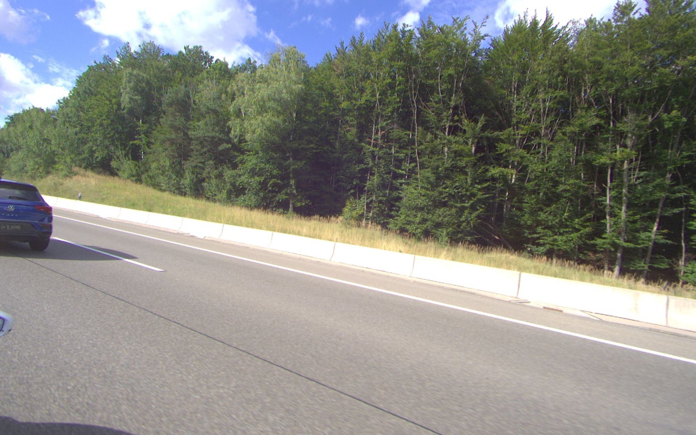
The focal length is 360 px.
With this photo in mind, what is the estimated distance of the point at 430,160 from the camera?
30.1m

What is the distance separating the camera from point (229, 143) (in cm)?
4295

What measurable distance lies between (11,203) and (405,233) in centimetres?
2840

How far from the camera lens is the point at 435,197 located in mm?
30555

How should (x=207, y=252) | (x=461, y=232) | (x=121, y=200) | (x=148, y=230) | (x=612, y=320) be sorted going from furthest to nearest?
(x=121, y=200) → (x=461, y=232) → (x=148, y=230) → (x=207, y=252) → (x=612, y=320)

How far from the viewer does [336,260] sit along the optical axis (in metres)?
14.5

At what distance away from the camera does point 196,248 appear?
44.4 ft

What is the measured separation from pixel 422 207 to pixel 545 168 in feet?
34.4

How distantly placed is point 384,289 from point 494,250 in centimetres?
2246

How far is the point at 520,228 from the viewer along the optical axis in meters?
33.8

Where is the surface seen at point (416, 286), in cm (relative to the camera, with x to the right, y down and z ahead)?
(211, 178, 1121)

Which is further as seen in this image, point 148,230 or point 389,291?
point 148,230

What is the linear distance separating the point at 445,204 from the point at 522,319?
27108 millimetres

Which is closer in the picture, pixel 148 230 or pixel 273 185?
pixel 148 230

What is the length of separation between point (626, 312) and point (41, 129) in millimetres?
62573

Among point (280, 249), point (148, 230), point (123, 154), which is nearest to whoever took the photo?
point (280, 249)

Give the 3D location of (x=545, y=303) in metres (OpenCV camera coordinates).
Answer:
(5.77, 2.16, 10.54)

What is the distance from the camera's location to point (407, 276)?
12.8m

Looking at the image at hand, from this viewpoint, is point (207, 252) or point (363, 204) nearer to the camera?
point (207, 252)

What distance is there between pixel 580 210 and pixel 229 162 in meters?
36.6

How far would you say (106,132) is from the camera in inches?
2281

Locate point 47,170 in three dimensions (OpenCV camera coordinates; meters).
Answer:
(-39.90, -7.21, 47.30)

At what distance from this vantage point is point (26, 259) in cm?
741
